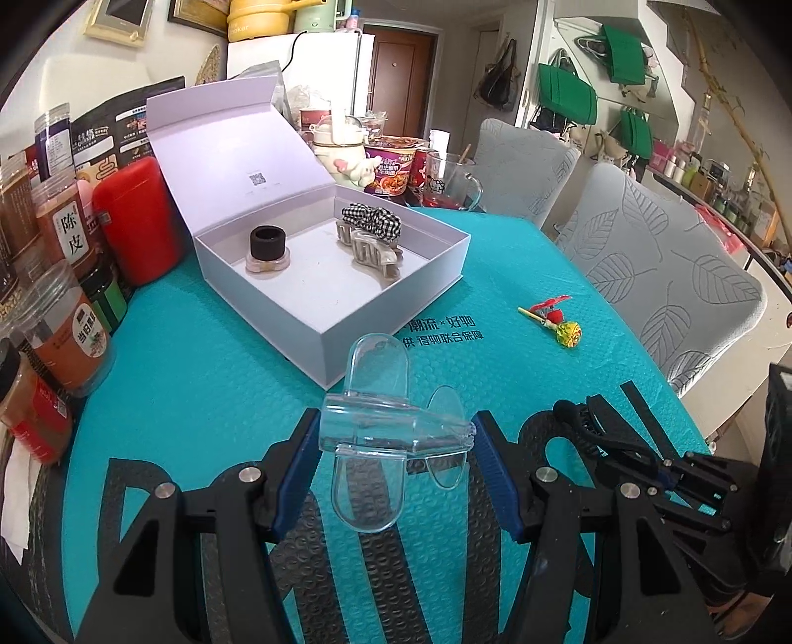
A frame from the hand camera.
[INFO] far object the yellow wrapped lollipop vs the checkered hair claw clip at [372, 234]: checkered hair claw clip
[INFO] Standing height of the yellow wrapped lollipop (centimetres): 2.4
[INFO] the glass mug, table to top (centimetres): 9.7
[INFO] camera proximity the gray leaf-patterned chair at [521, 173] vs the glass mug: glass mug
